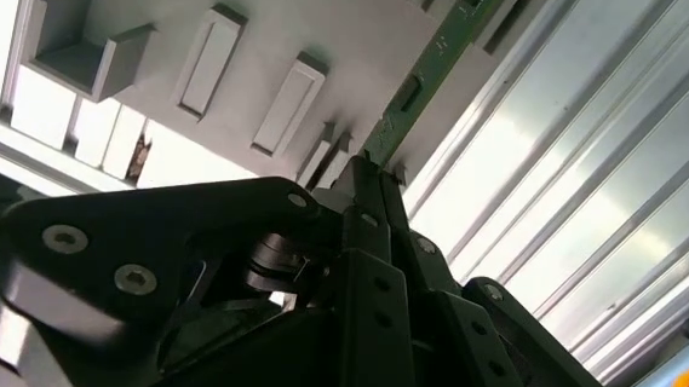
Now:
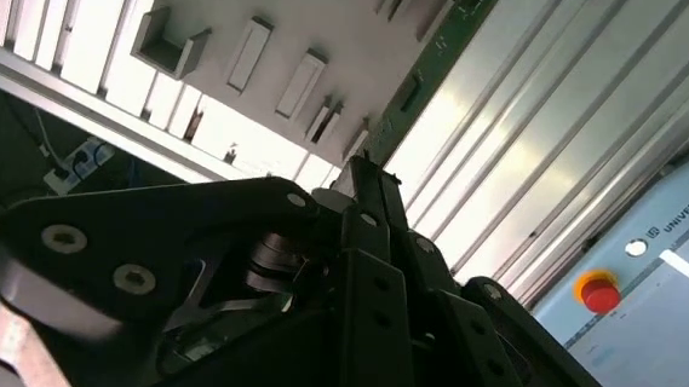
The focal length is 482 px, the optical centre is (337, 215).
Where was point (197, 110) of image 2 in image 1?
[144, 140]
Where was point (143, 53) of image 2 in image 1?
[41, 61]
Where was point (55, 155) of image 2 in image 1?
hidden
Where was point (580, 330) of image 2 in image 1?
out of view
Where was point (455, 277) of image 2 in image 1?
hidden
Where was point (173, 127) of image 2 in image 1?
[109, 164]
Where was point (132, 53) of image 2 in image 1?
[23, 62]
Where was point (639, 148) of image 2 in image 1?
out of view
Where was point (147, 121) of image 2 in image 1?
[72, 155]
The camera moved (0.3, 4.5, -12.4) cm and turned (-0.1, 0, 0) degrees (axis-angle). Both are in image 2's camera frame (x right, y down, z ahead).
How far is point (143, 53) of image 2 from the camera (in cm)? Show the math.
Match in image 1: (41, 61)
Lens distortion: small
Corrected for the turn = (41, 61) rotated by (0.1, 0, 0) degrees = (41, 60)
Parallax in x = 41 - 143 = -102 px
Pixels from centre = 41 - 337 = -296 px
Depth = (focal length * move right - pixels from centre * move ahead) / parallax = (482 * 0.3 - (-296) * (-12.4)) / (-102) = (144.6 - 3670.4) / (-102) = -3525.8 / (-102) = 34.6 cm
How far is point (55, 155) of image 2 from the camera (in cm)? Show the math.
Match in image 1: hidden, so can't triangulate
Depth ~ 134.5 cm
